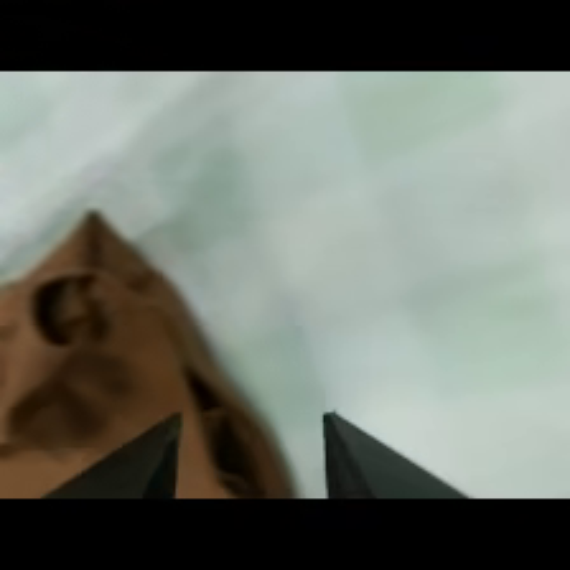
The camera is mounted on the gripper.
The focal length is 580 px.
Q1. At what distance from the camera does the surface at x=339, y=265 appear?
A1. From the look of it, the surface at x=339, y=265 is 20.0 cm from the camera.

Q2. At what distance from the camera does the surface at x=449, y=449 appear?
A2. From the look of it, the surface at x=449, y=449 is 20.0 cm from the camera.

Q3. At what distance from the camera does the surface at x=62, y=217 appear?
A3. From the look of it, the surface at x=62, y=217 is 26.7 cm from the camera.

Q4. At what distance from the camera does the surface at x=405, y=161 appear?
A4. From the look of it, the surface at x=405, y=161 is 17.6 cm from the camera.

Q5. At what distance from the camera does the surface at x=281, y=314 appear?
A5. From the look of it, the surface at x=281, y=314 is 22.0 cm from the camera.

